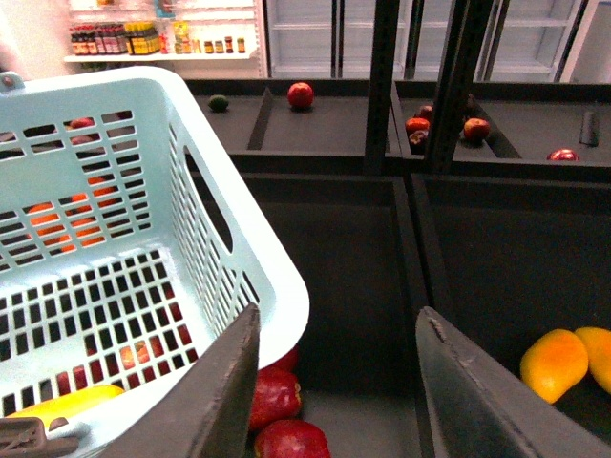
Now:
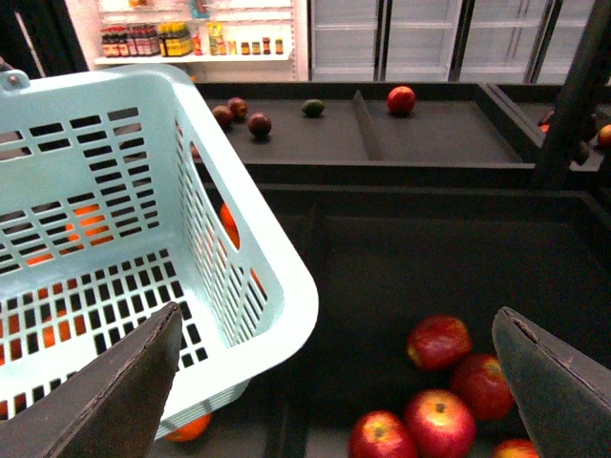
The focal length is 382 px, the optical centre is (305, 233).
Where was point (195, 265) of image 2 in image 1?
[186, 267]
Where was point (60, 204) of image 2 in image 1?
[52, 205]
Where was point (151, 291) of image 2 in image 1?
[142, 292]
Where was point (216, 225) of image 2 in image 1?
[209, 228]
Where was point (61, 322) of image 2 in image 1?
[51, 323]
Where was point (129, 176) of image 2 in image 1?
[121, 178]
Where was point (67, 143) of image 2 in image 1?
[60, 144]
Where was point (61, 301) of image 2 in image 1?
[51, 301]
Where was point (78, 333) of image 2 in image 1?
[68, 333]
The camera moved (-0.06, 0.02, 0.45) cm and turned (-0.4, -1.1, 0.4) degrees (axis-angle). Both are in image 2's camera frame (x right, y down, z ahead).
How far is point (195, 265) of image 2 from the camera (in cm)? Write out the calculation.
Same point in image 1: (186, 267)
Lens distortion: small
With the camera's turn undone = (186, 267) rotated by (0.4, 1.1, -0.4) degrees = (194, 265)
Parallax in x = 194 - 195 = -1 px, too small to triangulate
Estimated depth ≈ 40.6 cm
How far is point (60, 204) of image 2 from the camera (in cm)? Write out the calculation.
Same point in image 1: (52, 205)
Lens distortion: small
With the camera's turn undone = (52, 205) rotated by (0.4, 1.1, -0.4) degrees = (62, 204)
Parallax in x = 62 - 60 = 2 px, too small to triangulate
Estimated depth ≈ 37.0 cm
